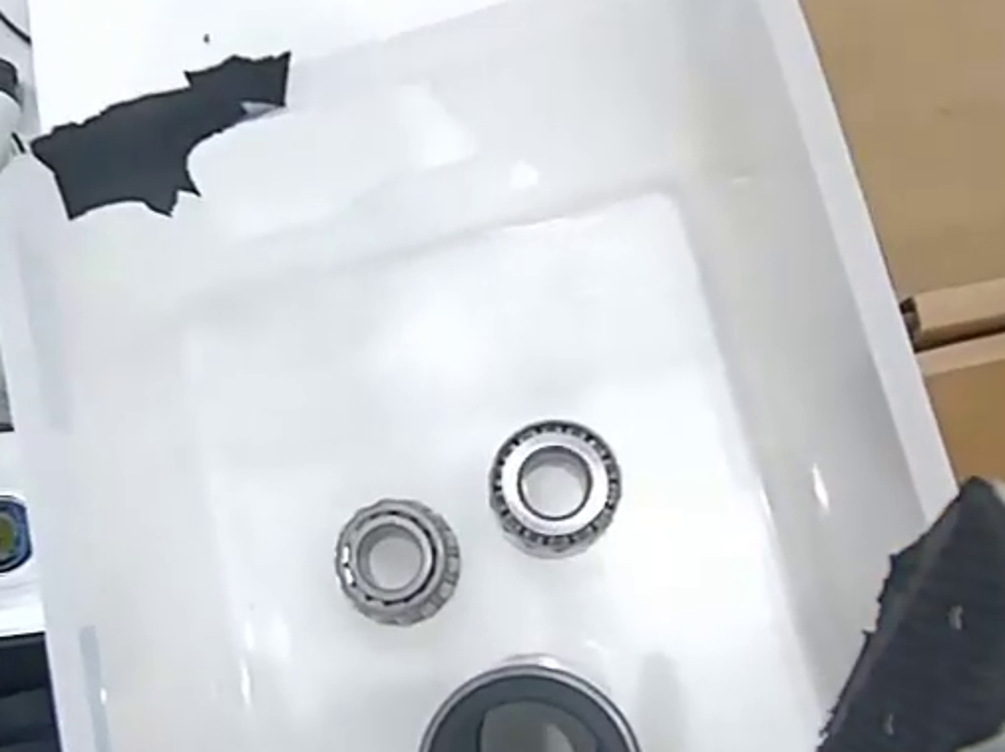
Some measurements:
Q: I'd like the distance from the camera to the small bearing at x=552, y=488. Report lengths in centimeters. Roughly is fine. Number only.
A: 28
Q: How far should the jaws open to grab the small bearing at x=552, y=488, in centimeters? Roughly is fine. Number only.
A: 4
